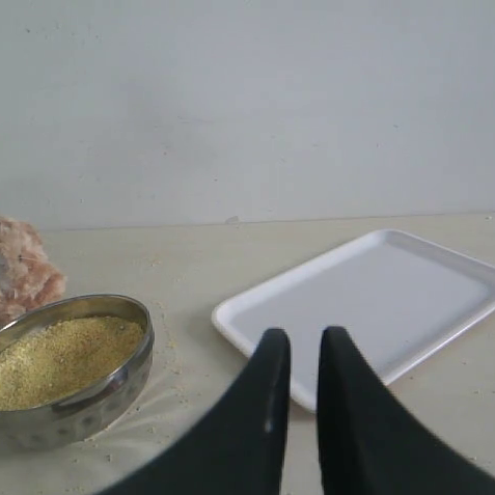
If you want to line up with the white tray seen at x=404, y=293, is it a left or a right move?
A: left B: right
B: right
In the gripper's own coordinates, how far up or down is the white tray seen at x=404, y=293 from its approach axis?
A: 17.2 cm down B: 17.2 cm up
A: 17.2 cm down
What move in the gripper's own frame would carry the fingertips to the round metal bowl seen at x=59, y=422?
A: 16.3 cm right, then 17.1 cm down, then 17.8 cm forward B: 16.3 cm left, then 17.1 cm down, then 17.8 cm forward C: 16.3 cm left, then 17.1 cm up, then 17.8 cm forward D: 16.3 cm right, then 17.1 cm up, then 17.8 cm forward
B: 16.3 cm left, then 17.1 cm down, then 17.8 cm forward
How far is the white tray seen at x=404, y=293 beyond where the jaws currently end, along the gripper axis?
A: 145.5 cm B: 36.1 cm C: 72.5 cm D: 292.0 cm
B: 36.1 cm
